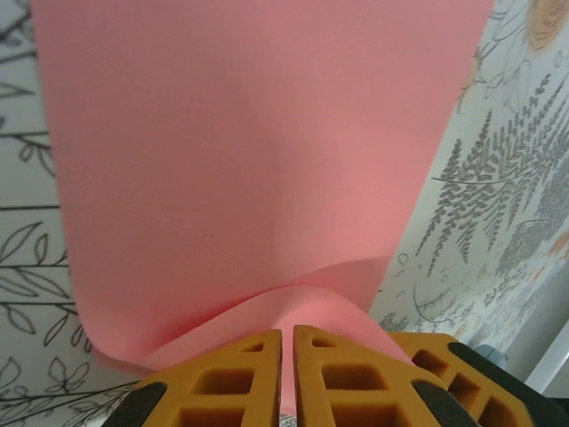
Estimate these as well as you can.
Calculate the tool-frame translation, excluding approach, that aligns the gripper with the pink sheet seen at [245, 144]. Round it. left 1 cm; up 5 cm
What's the range from the camera to the pink sheet seen at [245, 144]? Round it. approx. 7 cm
